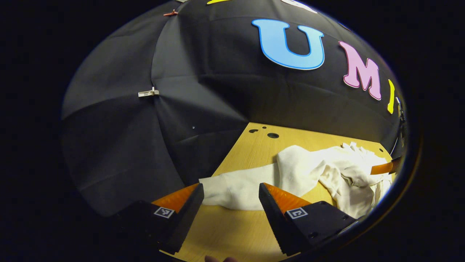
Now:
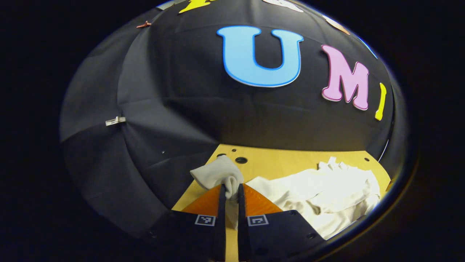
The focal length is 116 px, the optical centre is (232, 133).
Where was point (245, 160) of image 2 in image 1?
[277, 135]
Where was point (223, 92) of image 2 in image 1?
[259, 72]
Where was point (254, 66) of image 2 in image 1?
[287, 52]
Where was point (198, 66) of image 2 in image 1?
[236, 48]
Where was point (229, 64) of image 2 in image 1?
[266, 49]
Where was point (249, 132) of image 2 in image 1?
[281, 110]
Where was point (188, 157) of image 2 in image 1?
[219, 133]
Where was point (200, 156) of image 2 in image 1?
[230, 133]
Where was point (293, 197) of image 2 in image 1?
[327, 164]
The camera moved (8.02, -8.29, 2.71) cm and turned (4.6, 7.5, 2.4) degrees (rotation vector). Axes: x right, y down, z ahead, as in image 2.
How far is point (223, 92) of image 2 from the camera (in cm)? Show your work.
Same point in image 1: (259, 72)
Lens distortion: too large to triangulate
Estimated depth ≈ 41.3 cm
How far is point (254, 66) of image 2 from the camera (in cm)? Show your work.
Same point in image 1: (287, 52)
Lens distortion: too large to triangulate
Estimated depth ≈ 33.5 cm
